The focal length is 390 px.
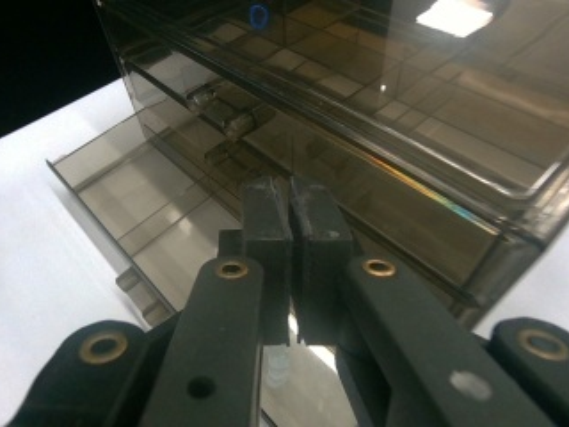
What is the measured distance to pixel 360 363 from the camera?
75mm

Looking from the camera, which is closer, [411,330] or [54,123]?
[411,330]

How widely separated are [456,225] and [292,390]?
0.106 meters

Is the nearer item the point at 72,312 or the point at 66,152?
the point at 72,312

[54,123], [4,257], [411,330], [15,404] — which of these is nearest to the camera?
[411,330]

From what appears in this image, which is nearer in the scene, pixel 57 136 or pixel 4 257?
pixel 4 257

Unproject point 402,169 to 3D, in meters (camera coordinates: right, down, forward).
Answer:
(0.032, -0.012, 0.108)

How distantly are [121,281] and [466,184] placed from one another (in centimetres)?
15.8

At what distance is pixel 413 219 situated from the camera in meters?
0.118

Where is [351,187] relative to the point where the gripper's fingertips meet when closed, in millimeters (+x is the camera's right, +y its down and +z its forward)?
(22, -15, 17)

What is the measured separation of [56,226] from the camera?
0.231m

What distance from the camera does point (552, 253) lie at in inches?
8.28

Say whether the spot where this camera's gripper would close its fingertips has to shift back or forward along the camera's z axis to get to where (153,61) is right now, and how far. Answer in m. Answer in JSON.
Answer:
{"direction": "forward", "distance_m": 0.075}

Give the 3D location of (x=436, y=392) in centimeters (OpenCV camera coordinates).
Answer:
(1.9, 2.2, 4.9)

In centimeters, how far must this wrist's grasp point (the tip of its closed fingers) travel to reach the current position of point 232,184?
10.1

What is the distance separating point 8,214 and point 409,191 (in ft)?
0.825

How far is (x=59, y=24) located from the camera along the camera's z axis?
37.0 centimetres

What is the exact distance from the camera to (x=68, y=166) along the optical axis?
0.766ft

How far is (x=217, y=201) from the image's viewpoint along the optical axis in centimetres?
23.5

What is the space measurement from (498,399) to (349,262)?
3.5 centimetres

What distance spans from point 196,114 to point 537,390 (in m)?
0.170

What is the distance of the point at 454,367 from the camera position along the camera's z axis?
0.174 ft

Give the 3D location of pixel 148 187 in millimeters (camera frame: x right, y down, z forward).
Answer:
(-89, -17, 246)

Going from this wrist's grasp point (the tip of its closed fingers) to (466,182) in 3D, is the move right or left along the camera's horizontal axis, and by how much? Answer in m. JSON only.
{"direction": "right", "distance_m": 0.046}

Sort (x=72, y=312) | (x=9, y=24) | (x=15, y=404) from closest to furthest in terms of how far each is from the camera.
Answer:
(x=15, y=404) < (x=72, y=312) < (x=9, y=24)

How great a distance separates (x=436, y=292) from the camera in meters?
0.122

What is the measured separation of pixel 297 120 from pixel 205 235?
113 millimetres
